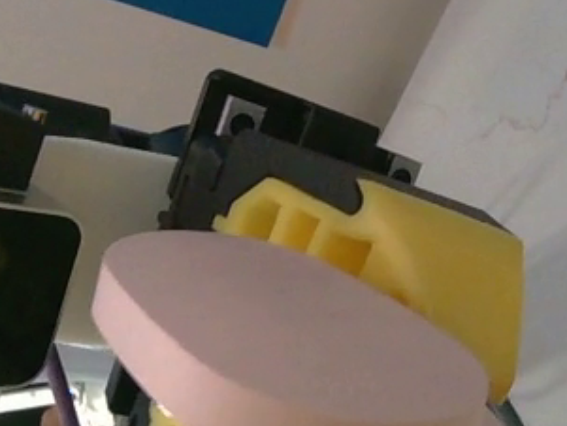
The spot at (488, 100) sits 600 mm from the camera.
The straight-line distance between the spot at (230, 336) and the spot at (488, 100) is 556 mm.
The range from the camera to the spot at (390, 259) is 117 mm.
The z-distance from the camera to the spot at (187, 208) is 169 mm.
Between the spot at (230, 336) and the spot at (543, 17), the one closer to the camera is the spot at (230, 336).
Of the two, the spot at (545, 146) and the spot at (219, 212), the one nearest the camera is the spot at (219, 212).
